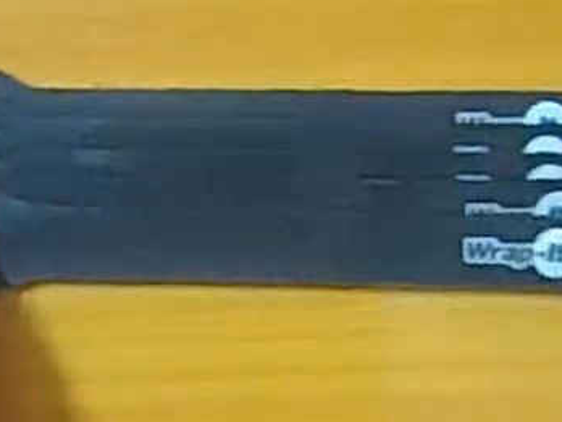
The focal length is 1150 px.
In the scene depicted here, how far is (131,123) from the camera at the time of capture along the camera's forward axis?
297 millimetres

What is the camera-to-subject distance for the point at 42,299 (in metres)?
0.294

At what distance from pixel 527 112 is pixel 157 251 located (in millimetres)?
103

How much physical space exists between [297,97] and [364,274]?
0.162 feet

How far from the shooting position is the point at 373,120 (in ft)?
0.985

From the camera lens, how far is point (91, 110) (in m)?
0.295

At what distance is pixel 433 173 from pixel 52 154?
0.321 feet

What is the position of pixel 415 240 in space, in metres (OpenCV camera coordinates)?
(0.035, 0.008, 0.299)

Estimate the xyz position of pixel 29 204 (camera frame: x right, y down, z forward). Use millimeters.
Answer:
(-64, -2, 289)

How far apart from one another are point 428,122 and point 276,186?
4.3 cm

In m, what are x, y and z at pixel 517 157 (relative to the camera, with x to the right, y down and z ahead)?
(0.061, -0.014, 0.297)

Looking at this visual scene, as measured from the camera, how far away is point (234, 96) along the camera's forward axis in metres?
0.301

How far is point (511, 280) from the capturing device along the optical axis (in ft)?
0.974

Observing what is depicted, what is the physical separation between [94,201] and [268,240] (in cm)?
4.7

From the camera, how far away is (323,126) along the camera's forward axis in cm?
30.1

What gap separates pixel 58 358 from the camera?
0.295 metres

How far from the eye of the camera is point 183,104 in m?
0.299
